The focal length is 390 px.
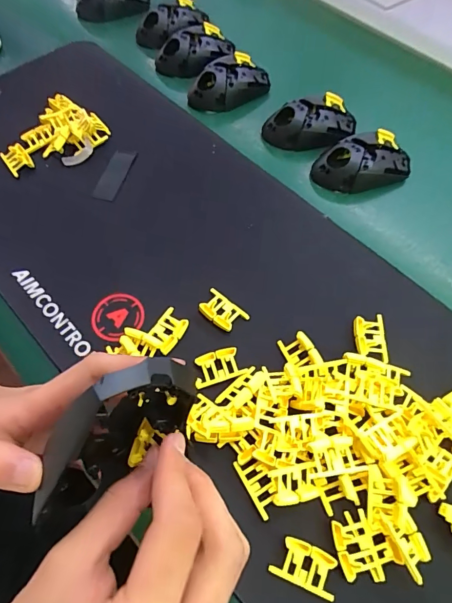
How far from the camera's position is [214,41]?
0.538 m

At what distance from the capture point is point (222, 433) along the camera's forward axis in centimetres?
29.2

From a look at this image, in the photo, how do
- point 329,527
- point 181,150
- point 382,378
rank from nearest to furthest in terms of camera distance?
point 329,527 → point 382,378 → point 181,150

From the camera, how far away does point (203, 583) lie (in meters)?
0.155

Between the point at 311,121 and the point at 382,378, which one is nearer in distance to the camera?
the point at 382,378

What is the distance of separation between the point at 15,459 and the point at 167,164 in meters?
0.370

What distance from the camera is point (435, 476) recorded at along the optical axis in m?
0.281

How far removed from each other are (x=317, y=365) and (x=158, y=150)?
0.314 m

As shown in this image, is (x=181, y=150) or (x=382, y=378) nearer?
(x=382, y=378)

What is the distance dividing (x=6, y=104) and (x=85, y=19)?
0.223 metres

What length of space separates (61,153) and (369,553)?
48.4 cm

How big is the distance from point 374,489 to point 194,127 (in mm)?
426

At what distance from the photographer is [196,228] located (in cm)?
44.0

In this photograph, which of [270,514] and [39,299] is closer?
[270,514]

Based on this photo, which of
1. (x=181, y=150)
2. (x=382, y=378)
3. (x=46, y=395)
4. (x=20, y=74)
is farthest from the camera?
(x=20, y=74)

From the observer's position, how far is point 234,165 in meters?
0.454

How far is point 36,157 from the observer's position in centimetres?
44.7

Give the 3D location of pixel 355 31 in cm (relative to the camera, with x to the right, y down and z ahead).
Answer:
(20.8, -43.2, 63.2)

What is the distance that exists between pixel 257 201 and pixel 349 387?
0.768 feet

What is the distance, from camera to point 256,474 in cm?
28.7

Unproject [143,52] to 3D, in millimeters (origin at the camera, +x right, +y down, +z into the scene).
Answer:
(-118, -357, 564)

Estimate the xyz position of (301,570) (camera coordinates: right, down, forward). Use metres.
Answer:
(0.052, 0.185, 0.261)

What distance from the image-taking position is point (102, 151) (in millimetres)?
453
